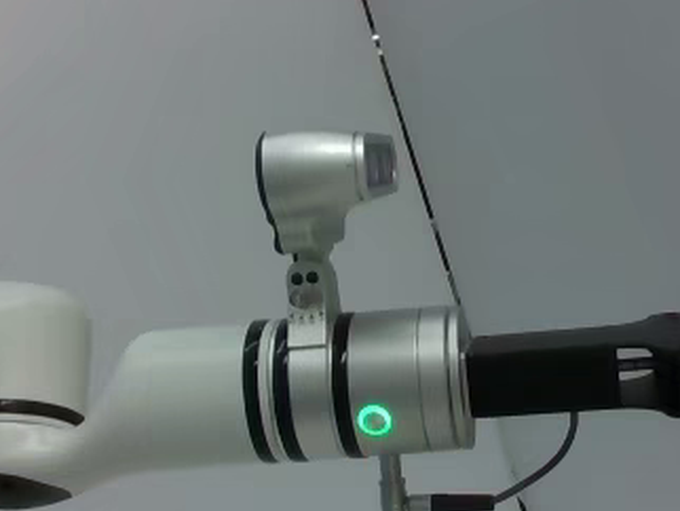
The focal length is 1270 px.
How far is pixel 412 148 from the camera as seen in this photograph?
39.80 inches

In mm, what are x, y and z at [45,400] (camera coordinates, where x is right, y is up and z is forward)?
(-124, -61, 541)

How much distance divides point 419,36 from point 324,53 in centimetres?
8.1

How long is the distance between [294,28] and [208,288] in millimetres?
215

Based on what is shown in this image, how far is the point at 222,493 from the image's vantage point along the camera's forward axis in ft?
3.041

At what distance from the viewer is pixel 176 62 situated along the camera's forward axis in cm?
95.4

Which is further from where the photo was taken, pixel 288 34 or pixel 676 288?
pixel 288 34

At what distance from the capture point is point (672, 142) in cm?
75.0

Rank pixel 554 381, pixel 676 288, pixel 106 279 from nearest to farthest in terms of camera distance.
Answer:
pixel 554 381 → pixel 676 288 → pixel 106 279

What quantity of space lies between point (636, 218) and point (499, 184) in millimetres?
144

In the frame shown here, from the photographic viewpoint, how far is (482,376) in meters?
0.493

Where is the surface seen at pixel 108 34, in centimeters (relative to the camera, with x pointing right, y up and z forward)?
(-16.7, 16.0, 93.7)

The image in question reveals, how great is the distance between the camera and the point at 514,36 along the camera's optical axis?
85.9 cm

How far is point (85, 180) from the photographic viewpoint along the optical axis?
0.917 metres

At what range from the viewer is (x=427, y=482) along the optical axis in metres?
0.988

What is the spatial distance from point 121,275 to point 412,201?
0.241 meters

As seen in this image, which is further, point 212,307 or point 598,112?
point 212,307

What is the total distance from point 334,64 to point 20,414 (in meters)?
0.530

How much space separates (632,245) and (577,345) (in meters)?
0.332

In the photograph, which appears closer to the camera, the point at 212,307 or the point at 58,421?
the point at 58,421

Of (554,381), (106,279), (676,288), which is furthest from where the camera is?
(106,279)

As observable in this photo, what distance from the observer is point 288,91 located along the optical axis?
3.228 feet

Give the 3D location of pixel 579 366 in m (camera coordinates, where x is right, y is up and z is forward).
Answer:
(0.092, -0.043, 0.489)
